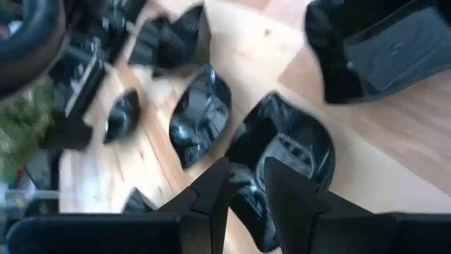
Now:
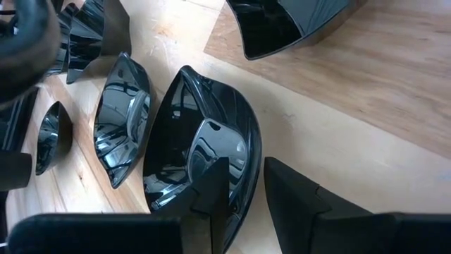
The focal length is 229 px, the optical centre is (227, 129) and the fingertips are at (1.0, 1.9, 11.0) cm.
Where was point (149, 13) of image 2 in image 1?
[231, 35]
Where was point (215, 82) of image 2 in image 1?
[295, 110]
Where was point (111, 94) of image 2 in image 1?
[195, 96]
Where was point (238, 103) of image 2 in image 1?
[316, 131]
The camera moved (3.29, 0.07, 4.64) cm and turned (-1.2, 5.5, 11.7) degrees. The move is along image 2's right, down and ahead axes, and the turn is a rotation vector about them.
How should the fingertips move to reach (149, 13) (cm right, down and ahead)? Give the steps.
Same point in image 1: (231, 35)
Lens distortion: small
Without the rotation = (231, 35) rotated by (1.2, -5.5, -11.7) degrees = (189, 32)
Disparity in x = 189 − 149 = 40 px
Pixels from centre = 189 − 227 = -38 px
Depth = (focal length × move right − pixels from centre × move ahead) ÷ disparity = (229 × 3.29 − (-38) × 4.64) ÷ 40 = (753.41 − (-176.32)) ÷ 40 = 929.73 ÷ 40 = 23.2 cm
Right of the camera ≈ -8.0 cm
Down from the camera ≈ -11.9 cm
Offset = (right, down, depth) − fingertips = (-8.0, -11.9, 23.2) − (1.0, 1.9, 11.0) = (-9.0, -13.8, 12.2) cm
Between the fingers? no
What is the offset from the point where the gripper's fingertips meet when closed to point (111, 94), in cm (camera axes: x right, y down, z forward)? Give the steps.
Same point in image 1: (195, 96)
Lens distortion: small
Without the rotation = (195, 96) rotated by (1.2, -5.5, -11.7) degrees = (166, 100)
Disparity in x = 166 − 111 = 55 px
Pixels from centre = 166 − 227 = -61 px
Depth = (focal length × move right − pixels from centre × move ahead) ÷ disparity = (229 × 3.29 − (-61) × 4.64) ÷ 55 = (753.41 − (-283.04)) ÷ 55 = 1036.45 ÷ 55 = 18.8 cm
Right of the camera = (x − centre x) × depth ÷ focal length = (111 − 227) × 18.8 ÷ 229 = -9.5 cm
Down from the camera = (y − centre y) × depth ÷ focal length = (94 − 129) × 18.8 ÷ 229 = -2.9 cm
Offset = (right, down, depth) − fingertips = (-9.5, -2.9, 18.8) − (1.0, 1.9, 11.0) = (-10.5, -4.8, 7.8) cm
Between the fingers? no
